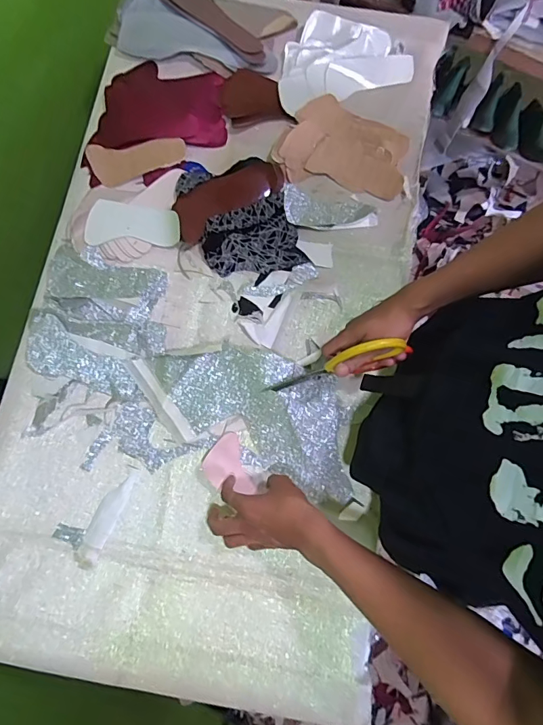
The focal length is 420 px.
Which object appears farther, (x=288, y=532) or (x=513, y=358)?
(x=288, y=532)

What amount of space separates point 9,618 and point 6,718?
0.324m

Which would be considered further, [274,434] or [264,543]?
[274,434]

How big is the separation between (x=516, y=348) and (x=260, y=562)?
46.5cm

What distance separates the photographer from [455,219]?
154.8cm

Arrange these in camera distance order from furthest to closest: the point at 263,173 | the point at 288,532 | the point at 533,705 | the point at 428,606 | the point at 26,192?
the point at 26,192, the point at 263,173, the point at 288,532, the point at 428,606, the point at 533,705

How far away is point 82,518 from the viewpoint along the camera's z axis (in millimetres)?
626

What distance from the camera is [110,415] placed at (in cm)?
65.4

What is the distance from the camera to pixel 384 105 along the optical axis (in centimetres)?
78.6

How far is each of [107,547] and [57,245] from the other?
49.6 centimetres

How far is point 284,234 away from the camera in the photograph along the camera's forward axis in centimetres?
71.0

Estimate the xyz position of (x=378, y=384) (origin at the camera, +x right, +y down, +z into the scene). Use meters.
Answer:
(0.139, 0.029, 0.546)

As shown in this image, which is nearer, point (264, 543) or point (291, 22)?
point (264, 543)

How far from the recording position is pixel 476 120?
1385 mm

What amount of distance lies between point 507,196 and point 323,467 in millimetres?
1455

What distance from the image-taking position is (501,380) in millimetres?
314

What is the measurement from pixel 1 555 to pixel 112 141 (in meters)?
0.684

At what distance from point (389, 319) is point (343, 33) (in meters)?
0.588

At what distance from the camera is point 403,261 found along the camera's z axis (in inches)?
28.40

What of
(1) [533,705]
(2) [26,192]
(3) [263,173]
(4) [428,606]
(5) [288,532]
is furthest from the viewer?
(2) [26,192]

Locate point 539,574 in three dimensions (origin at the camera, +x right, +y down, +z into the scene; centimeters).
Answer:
(17.3, 13.6, 27.0)

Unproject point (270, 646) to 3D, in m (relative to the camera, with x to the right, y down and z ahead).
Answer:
(-0.001, 0.393, 0.581)

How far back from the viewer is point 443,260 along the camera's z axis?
151.9 cm
